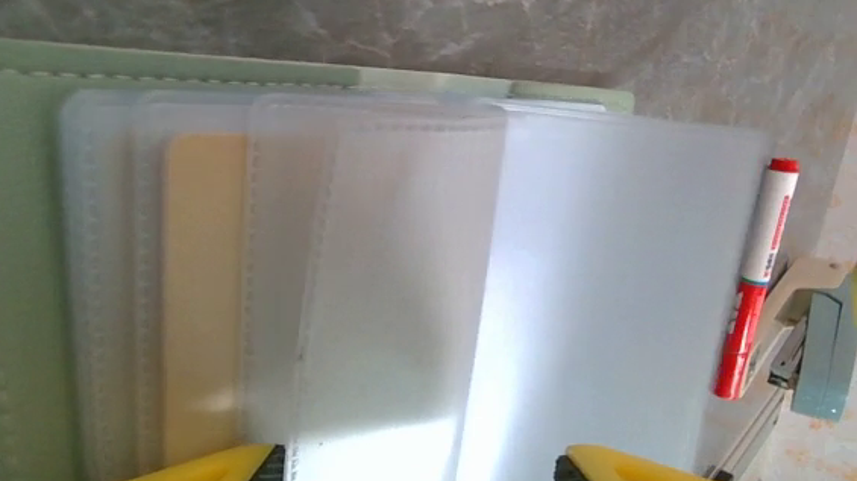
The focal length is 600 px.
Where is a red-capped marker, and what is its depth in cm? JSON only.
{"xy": [778, 184], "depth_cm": 31.6}
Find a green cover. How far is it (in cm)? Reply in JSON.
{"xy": [0, 88], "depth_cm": 6.6}
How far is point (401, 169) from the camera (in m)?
0.09
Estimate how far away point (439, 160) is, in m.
0.09
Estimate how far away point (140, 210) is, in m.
0.07
